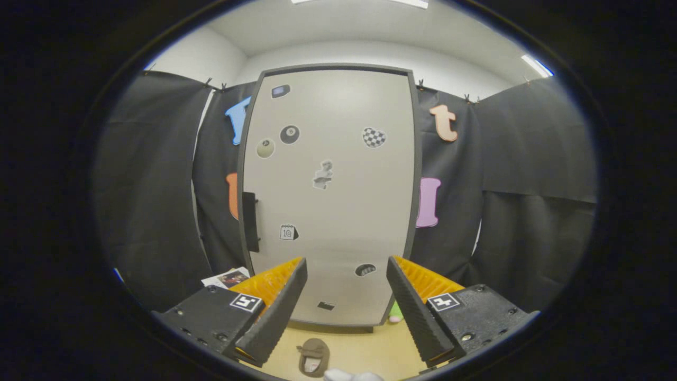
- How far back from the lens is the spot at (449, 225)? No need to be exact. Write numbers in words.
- Eight hundred fifty-six millimetres.
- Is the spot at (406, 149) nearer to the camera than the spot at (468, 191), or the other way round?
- The spot at (406, 149).
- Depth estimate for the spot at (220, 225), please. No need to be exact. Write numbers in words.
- Seven hundred fifty-four millimetres.
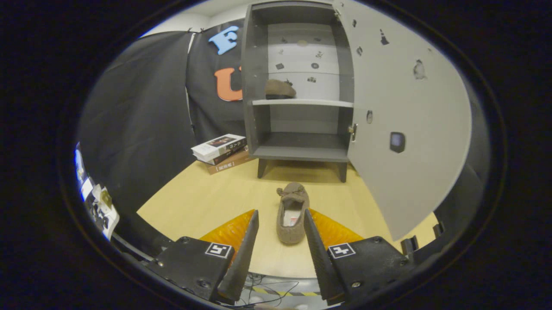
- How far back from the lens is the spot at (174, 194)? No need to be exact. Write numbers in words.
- Four hundred thirty-six millimetres.
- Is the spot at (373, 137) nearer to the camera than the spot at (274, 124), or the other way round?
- The spot at (373, 137).
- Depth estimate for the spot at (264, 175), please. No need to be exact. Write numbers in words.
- Six hundred fifteen millimetres.
